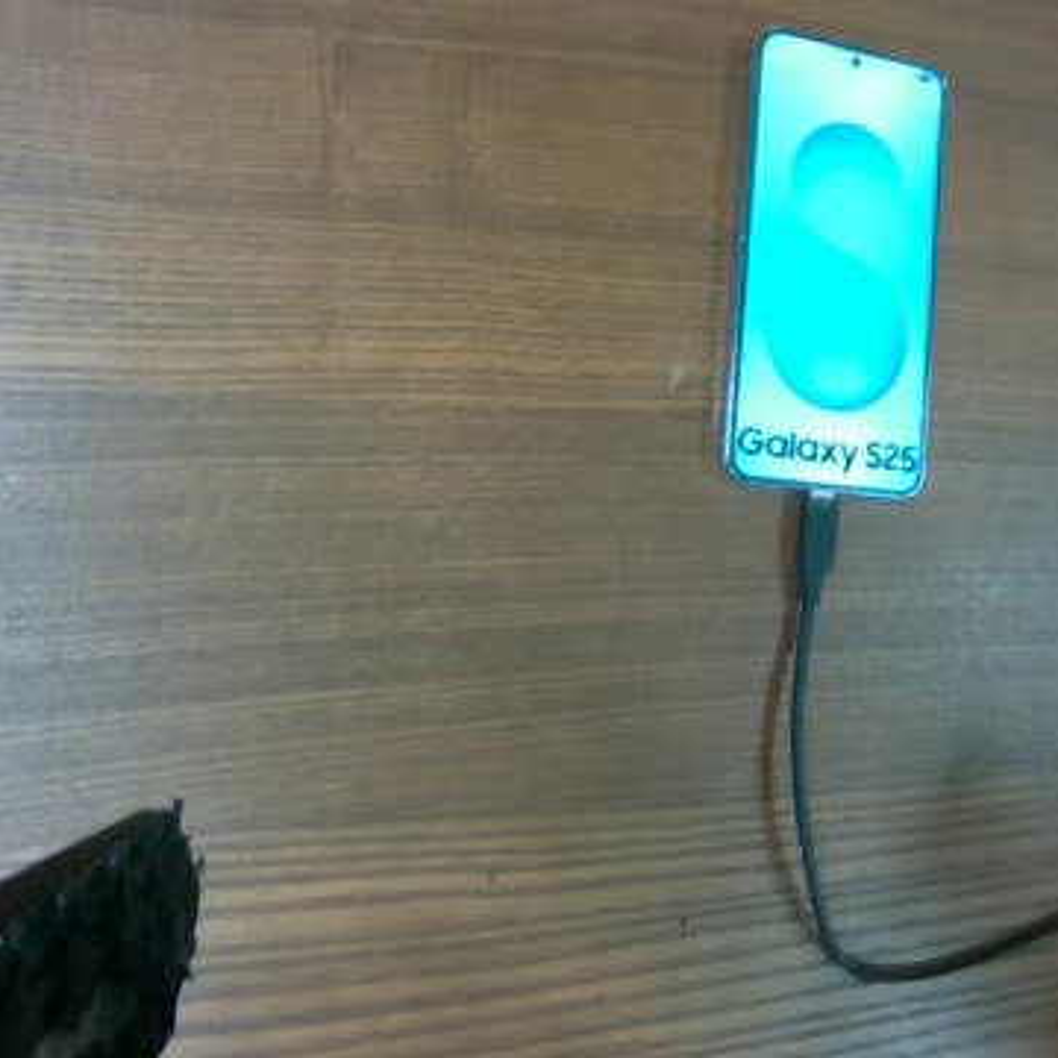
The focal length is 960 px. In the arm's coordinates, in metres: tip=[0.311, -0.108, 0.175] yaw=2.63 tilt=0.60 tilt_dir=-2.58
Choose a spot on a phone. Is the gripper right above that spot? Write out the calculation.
Phone: pixel (836, 295)
Where the gripper would land: (448, 687)
Gap right in the picture ≈ 0.120 m
Gap up in the picture ≈ 0.125 m
Picture right, in the arm's axes = (cos(yaw), sin(yaw)) = (cos(2.63), sin(2.63)) = (-0.872, 0.490)
Picture up, in the arm's axes = (-sin(yaw), cos(yaw)) = (-0.490, -0.872)
Move = gap right · picture right + gap up · picture up = 0.120 · (-0.872, 0.490) + 0.125 · (-0.490, -0.872) = (-0.166, -0.050) m
Goal = tip + move = (0.311, -0.108) + (-0.166, -0.050) = (0.145, -0.158) m
Distance to move = √((-0.166)² + (-0.050)²) = 0.173 m
Lined up (within 0.02 m)? 0.173 ≥ 0.02, so no
